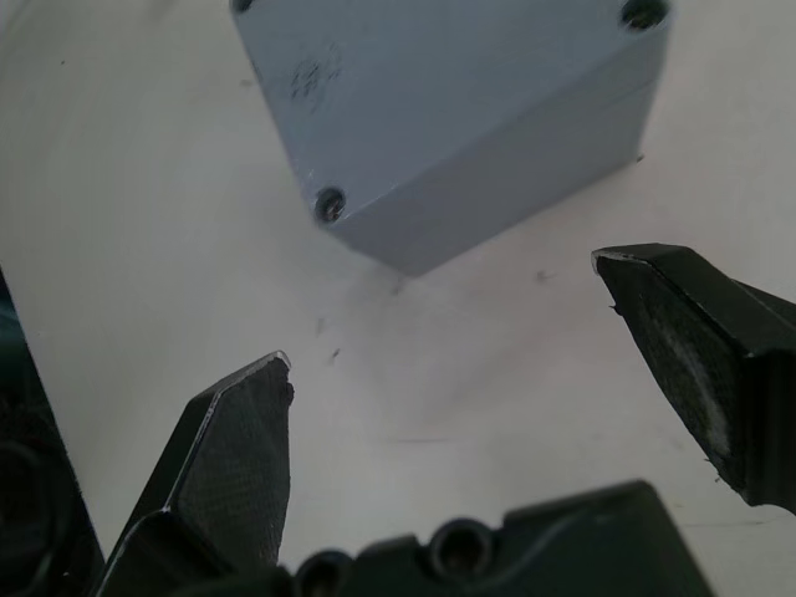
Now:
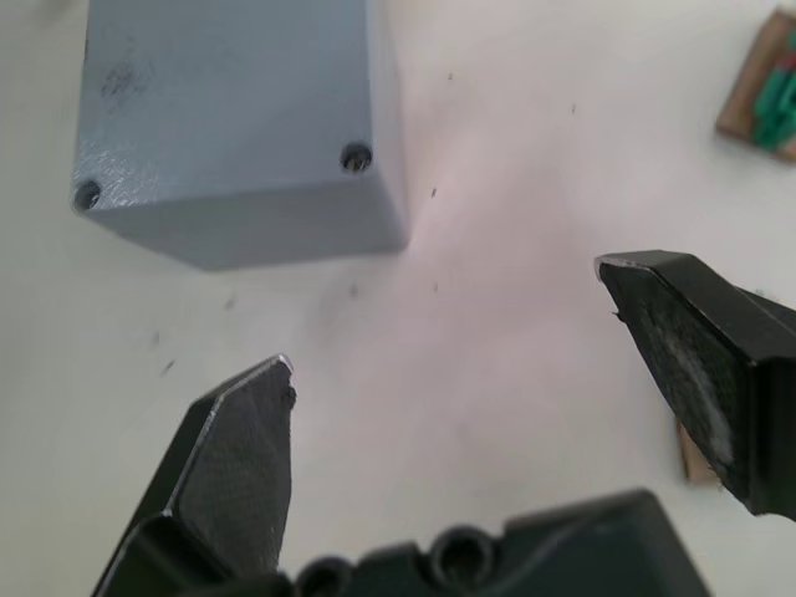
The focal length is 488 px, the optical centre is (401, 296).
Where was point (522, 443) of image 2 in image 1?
[745, 536]
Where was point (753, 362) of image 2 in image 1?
on the gripper
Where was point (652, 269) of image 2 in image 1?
on the gripper
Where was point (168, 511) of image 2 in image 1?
on the gripper
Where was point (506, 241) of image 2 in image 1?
hidden
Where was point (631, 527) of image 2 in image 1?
on the gripper
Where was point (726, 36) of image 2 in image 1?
out of view
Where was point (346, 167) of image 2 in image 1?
moved
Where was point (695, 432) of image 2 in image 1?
on the gripper
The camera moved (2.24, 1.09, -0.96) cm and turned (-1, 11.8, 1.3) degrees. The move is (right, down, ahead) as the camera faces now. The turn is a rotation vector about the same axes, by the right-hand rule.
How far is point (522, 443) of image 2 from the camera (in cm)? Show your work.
In image 1: (745, 536)
Lens distortion: small
Corrected for the turn = (745, 536) rotated by (1, -11.8, -1.3) degrees = (614, 494)
Disparity in x = 614 - 522 = 92 px
Pixels from centre = 614 - 401 = 213 px
Depth = (focal length × move right - pixels from centre × move ahead) / disparity = (488 × 2.24 - 213 × (-0.96)) / 92 = (1093.12 - (-204.48)) / 92 = 1297.6 / 92 = 14.1 cm
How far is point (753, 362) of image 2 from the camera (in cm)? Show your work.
In image 1: it moves with the camera, so can't triangulate
Depth by eye ≈ 6.0 cm
